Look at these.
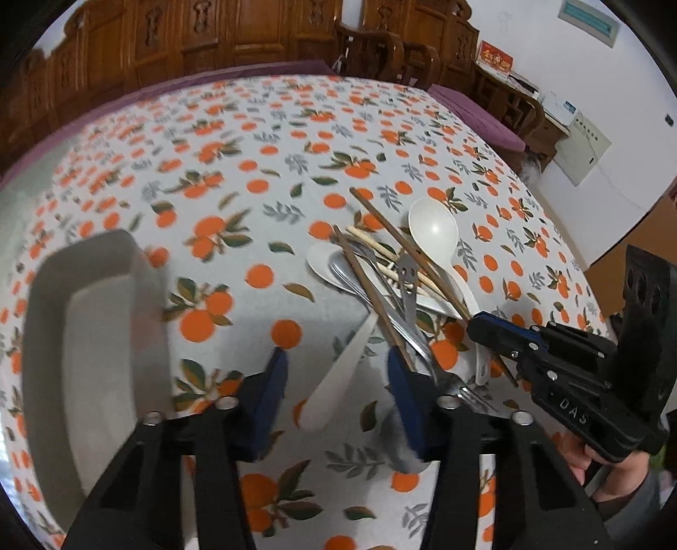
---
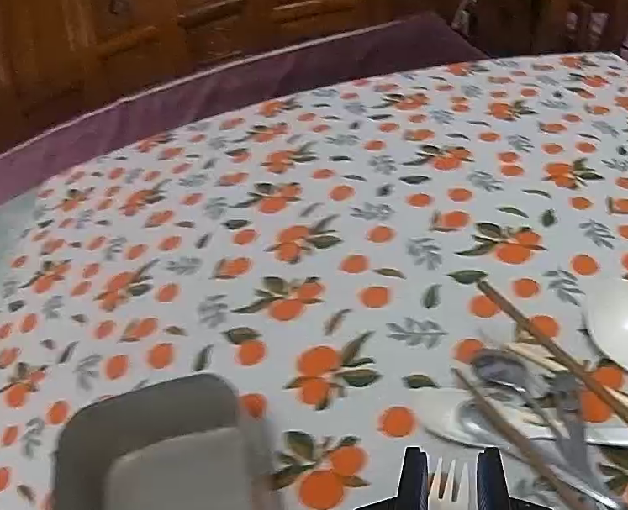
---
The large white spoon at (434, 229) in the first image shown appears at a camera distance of 8.9 inches.
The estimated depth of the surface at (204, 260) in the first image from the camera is 7.4 inches.
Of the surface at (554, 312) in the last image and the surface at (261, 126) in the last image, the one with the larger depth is the surface at (261, 126) in the last image.
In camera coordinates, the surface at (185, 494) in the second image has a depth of 11.0 inches.
